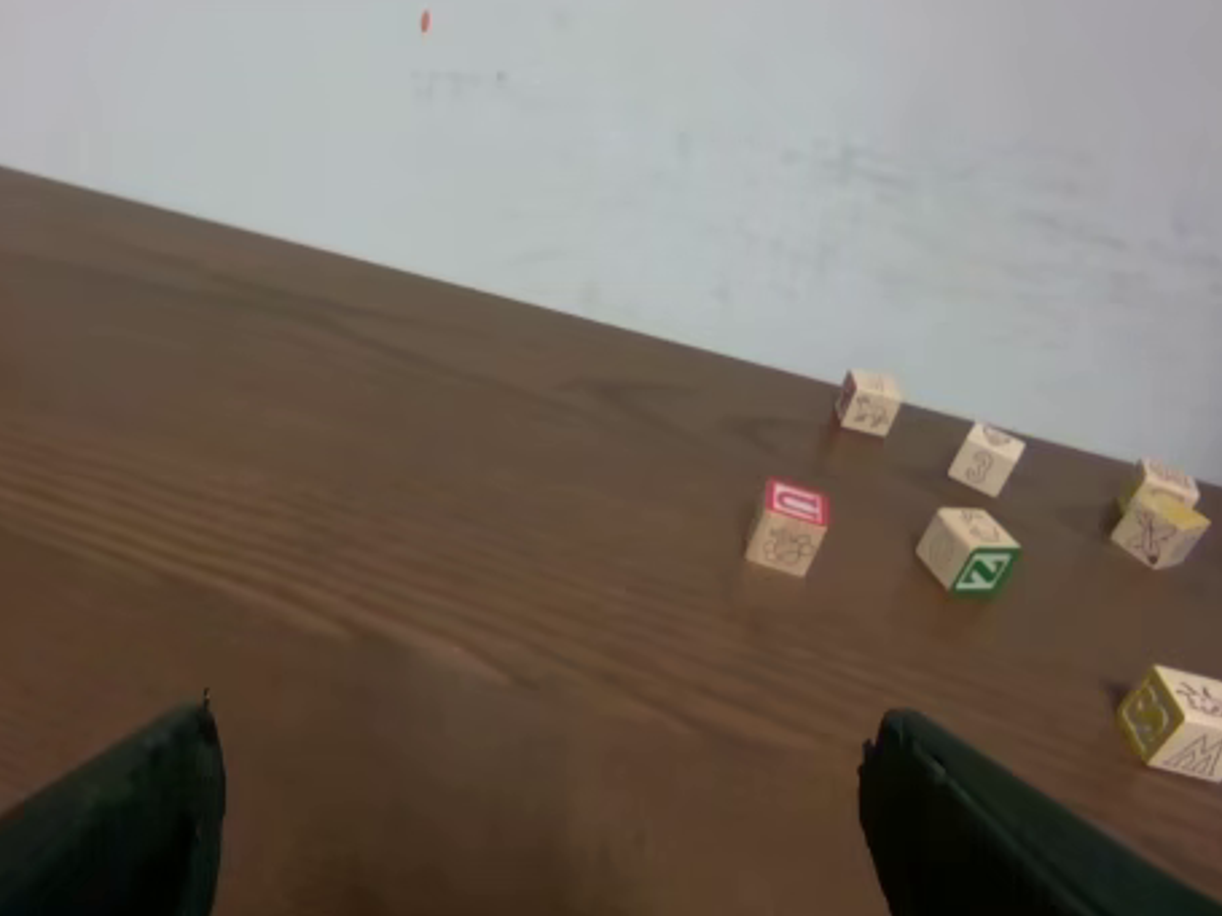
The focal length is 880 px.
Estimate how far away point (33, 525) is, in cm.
34.7
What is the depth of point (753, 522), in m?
0.412
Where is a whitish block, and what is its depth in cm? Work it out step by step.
Pixel: (788, 533)
Edge pixels: (775, 569), (802, 487)
Span in pixels = √((802 - 775)² + (569 - 487)²) = 86 px
Real span ≈ 4.1 cm
Distance from the camera = focal length × real span / span in pixels = 880 × 4.1 / 86 = 42.0 cm
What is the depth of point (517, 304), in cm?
62.1
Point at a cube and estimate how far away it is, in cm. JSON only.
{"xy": [1188, 726], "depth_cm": 33.8}
